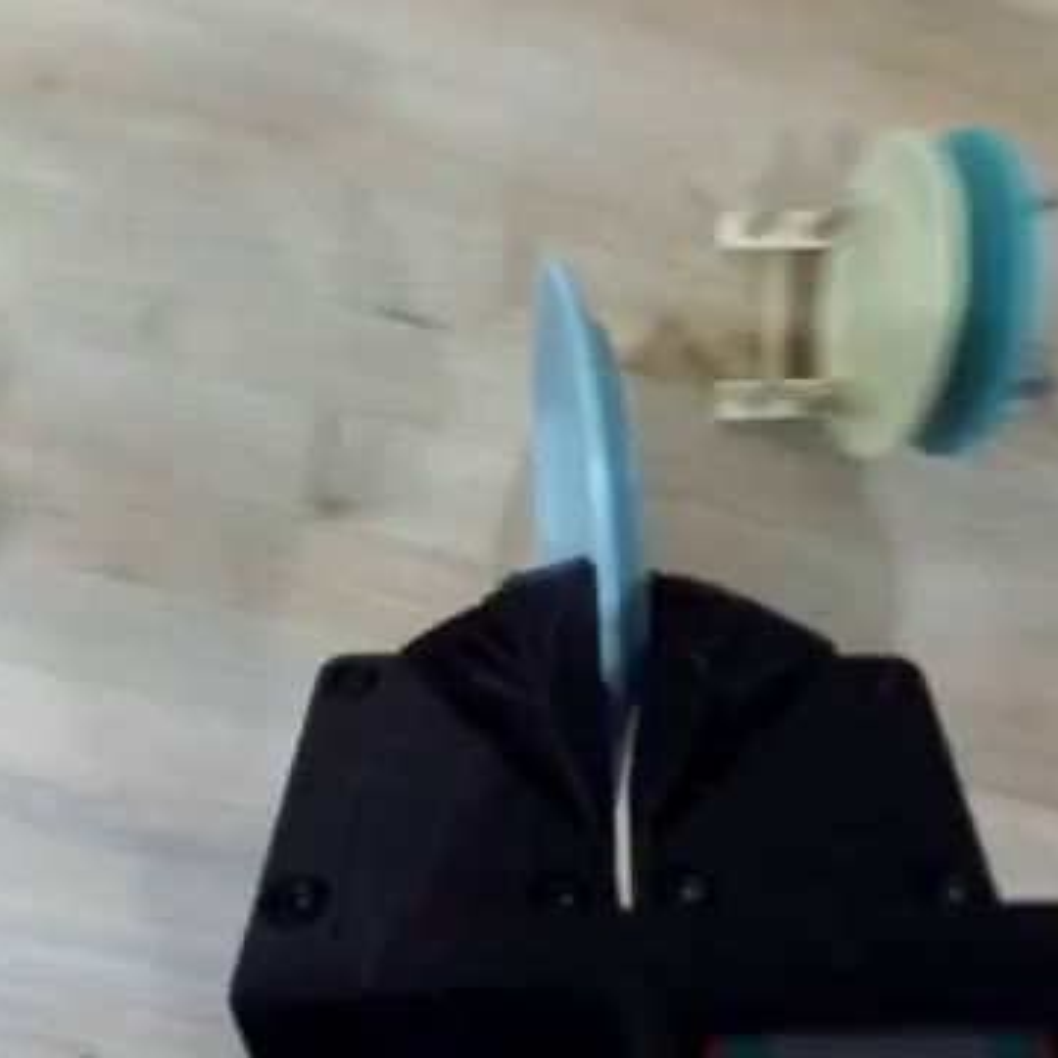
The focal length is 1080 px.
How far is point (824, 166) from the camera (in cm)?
44.3
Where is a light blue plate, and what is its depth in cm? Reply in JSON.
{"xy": [997, 339], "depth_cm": 34.0}
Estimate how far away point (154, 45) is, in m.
0.438
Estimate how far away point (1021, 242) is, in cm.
33.3
